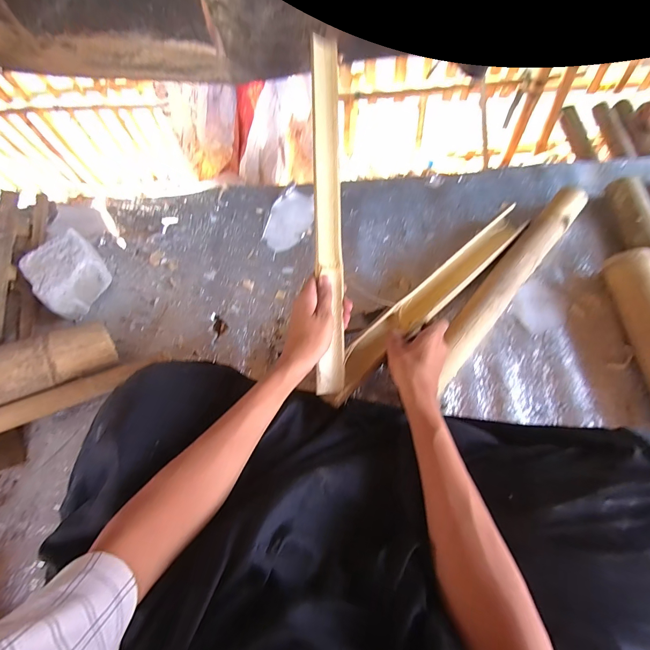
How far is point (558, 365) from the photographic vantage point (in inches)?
22.93

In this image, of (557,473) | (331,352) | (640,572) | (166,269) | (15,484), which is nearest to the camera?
(640,572)

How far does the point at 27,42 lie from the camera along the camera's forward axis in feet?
3.13

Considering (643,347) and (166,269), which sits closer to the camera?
(643,347)

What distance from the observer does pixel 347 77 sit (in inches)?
46.50

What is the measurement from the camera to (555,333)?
0.60 meters

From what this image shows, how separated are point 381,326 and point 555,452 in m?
0.28

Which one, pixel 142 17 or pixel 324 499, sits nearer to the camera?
pixel 324 499

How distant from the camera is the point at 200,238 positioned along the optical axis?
0.75 meters

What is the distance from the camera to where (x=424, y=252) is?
708mm

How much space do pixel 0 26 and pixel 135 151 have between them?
2.122ft

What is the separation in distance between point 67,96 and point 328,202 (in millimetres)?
1371

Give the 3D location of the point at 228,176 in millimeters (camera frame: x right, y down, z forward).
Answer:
(-372, -570, 1351)

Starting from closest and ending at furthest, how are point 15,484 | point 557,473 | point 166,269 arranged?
point 557,473, point 15,484, point 166,269

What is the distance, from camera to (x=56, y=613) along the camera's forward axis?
0.25 meters

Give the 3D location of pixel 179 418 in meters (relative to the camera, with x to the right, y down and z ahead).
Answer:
(-0.184, 0.117, 0.443)

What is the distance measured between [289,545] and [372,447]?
0.15m

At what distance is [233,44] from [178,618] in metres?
1.16

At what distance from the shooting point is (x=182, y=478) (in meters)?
0.38

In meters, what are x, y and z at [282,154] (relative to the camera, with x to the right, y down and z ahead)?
(-0.152, -0.611, 1.257)

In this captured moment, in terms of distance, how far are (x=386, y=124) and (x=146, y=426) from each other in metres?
1.36

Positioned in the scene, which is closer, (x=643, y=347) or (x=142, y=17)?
(x=643, y=347)

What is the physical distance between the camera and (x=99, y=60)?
969mm
